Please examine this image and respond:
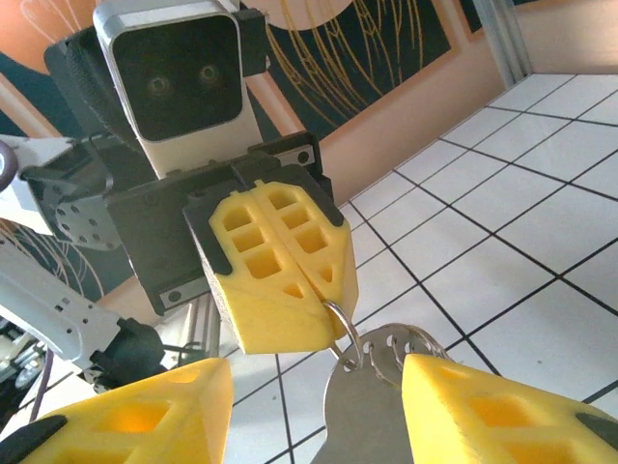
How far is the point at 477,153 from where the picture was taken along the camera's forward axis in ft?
1.916

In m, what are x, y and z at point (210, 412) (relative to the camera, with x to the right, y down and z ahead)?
(-0.020, 0.036, 0.077)

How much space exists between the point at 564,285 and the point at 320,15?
1.834 feet

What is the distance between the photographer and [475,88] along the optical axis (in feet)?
2.397

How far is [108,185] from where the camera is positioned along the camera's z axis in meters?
0.235

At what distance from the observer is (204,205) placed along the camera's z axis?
0.467 ft

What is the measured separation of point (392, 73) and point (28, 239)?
737 millimetres

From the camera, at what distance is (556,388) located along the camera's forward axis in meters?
0.277

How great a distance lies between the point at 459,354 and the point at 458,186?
0.282 metres

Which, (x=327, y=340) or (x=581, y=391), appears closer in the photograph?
(x=327, y=340)

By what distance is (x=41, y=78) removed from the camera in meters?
0.607

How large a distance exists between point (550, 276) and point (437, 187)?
0.833ft

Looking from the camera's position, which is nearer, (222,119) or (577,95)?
(222,119)

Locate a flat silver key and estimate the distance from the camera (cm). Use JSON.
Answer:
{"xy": [372, 406], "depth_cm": 13.5}

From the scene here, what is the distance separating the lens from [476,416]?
0.207 ft

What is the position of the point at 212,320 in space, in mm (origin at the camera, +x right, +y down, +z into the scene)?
(-167, 147, 664)

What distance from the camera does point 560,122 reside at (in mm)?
520

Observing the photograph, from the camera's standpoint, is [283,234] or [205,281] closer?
[283,234]
